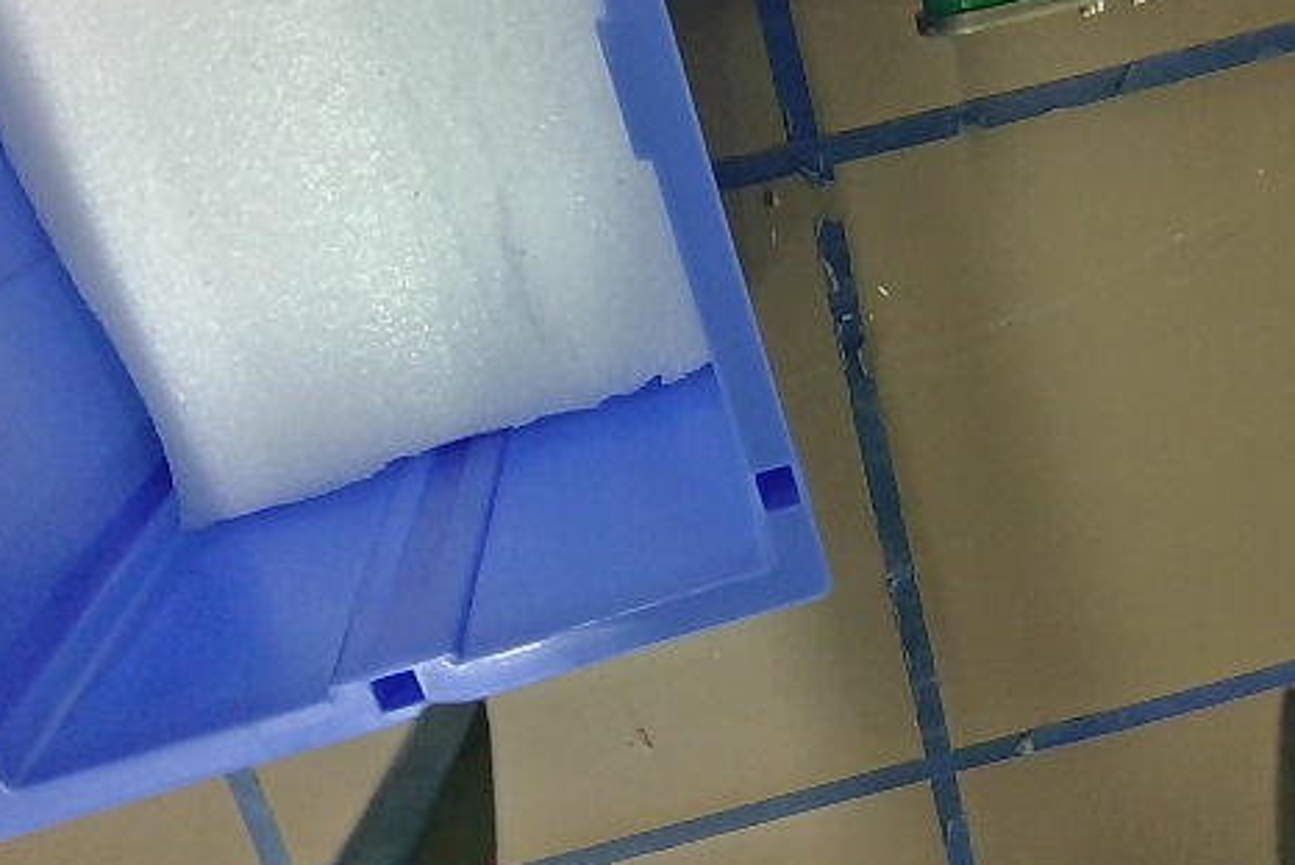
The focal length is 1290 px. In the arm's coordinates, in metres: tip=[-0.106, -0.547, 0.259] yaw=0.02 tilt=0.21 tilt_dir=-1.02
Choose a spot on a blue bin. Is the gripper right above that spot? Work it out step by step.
Blue bin: at (90, 655)
Going straight down, the gripper lands at: (770, 371)
Error right in the image ≈ -0.170 m
Error up in the image ≈ -0.084 m
Image right, in the arm's axes = (cos(yaw), sin(yaw)) = (cos(0.02), sin(0.02)) = (1.000, 0.020)
Image up, in the arm's axes = (-sin(yaw), cos(yaw)) = (-0.020, 1.000)
Move = error right · image right + error up · image up = -0.170 · (1.000, 0.020) + (-0.084) · (-0.020, 1.000) = (-0.168, -0.087) m
Target = tip + move = (-0.106, -0.547) + (-0.168, -0.087) = (-0.274, -0.634) m
Length of the move = √((-0.168)² + (-0.087)²) = 0.189 m
Lined up (within 0.02 m)? 0.189 ≥ 0.02, so no
